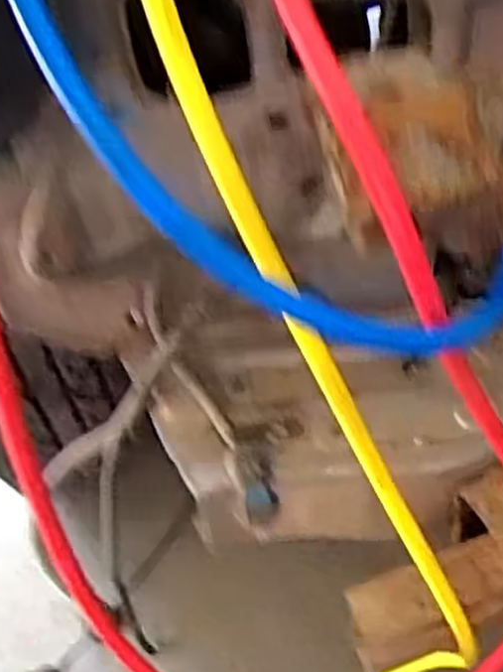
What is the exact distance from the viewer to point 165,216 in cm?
30.3

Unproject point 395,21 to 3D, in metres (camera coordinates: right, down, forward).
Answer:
(0.091, -0.191, 0.504)

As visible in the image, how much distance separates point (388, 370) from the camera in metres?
0.602

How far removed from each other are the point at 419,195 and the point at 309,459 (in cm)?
29.1

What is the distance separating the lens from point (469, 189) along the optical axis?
310 millimetres

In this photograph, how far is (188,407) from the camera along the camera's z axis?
595mm

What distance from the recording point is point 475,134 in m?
0.316

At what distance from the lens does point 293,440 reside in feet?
1.871

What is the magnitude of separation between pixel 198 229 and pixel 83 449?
371mm

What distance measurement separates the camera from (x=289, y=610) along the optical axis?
0.995 meters

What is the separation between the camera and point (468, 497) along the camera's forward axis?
0.545m

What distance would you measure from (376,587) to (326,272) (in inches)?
9.09

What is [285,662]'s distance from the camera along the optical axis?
0.971 meters

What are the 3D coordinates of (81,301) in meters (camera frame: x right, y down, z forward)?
(-0.114, -0.021, 0.580)

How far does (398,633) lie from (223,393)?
21.9cm

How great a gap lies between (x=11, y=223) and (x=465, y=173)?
0.325 meters

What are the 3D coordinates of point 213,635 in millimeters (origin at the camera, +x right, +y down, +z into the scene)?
(-46, 373, 967)
